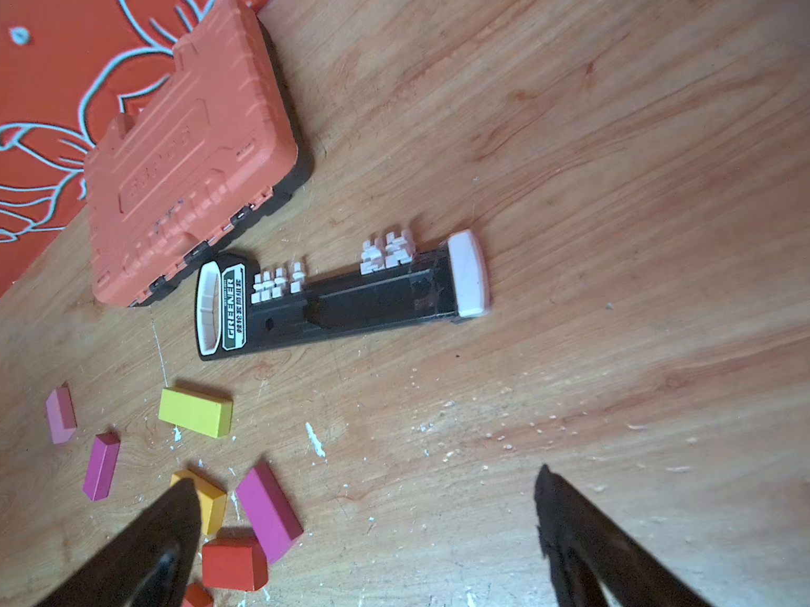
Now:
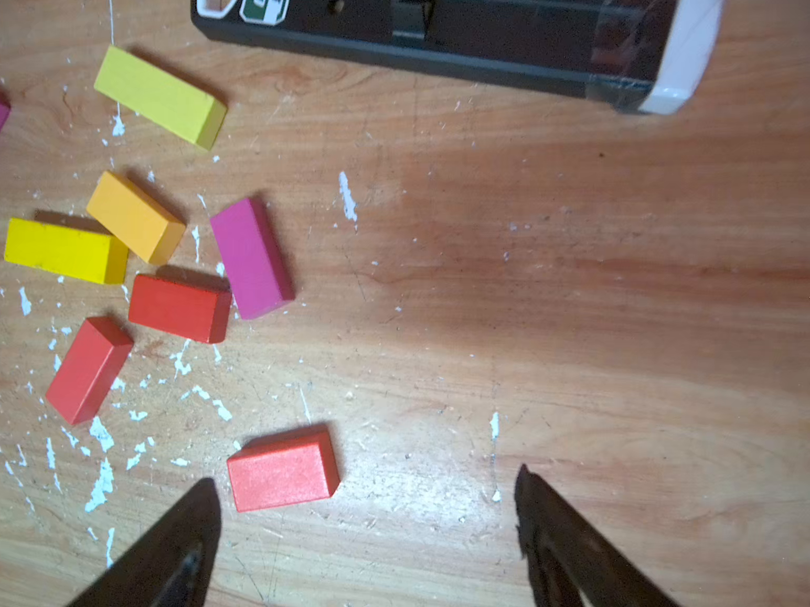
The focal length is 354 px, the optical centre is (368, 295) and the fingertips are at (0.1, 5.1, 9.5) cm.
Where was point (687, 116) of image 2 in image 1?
[498, 310]
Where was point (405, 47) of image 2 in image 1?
[314, 336]
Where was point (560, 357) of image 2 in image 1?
[495, 527]
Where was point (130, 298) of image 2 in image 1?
[202, 566]
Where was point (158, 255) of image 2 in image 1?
[213, 525]
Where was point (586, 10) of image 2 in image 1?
[401, 279]
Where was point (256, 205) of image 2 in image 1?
[261, 466]
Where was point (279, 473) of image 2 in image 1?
out of view
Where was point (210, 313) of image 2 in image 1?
[250, 565]
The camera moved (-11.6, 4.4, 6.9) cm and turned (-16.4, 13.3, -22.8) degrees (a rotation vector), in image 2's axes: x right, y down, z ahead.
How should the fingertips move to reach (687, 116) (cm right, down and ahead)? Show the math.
In image 1: (498, 310)
Lens distortion: small
Corrected for the turn = (498, 310) rotated by (16.4, -13.3, 22.8) degrees = (418, 243)
Shift in x = 418 - 687 = -269 px
Pixels from centre = 418 - 368 = 50 px
Depth = (focal length × move right - pixels from centre × move ahead) / shift = (354 × (-11.6) - 50 × 6.9) / (-269) = (-4106.4 - 345) / (-269) = -4451.4 / (-269) = 16.5 cm
Right of the camera ≈ 14.9 cm
Down from the camera ≈ -7.8 cm
Offset = (right, down, depth) - fingertips = (14.9, -7.8, 16.5) - (0.1, 5.1, 9.5) = (14.8, -12.9, 7.0) cm
Between the fingers? no
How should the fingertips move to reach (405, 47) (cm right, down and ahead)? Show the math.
In image 1: (314, 336)
Lens distortion: small
Corrected for the turn = (314, 336) rotated by (16.4, -13.3, 22.8) degrees = (233, 192)
Shift in x = 233 - 405 = -172 px
Pixels from centre = 233 - 368 = -135 px
Depth = (focal length × move right - pixels from centre × move ahead) / shift = (354 × (-11.6) - (-135) × 6.9) / (-172) = (-4106.4 - (-931.5)) / (-172) = -3174.9 / (-172) = 18.5 cm
Right of the camera ≈ 1.9 cm
Down from the camera ≈ -12.1 cm
Offset = (right, down, depth) - fingertips = (1.9, -12.1, 18.5) - (0.1, 5.1, 9.5) = (1.8, -17.2, 9.0) cm
Between the fingers? no
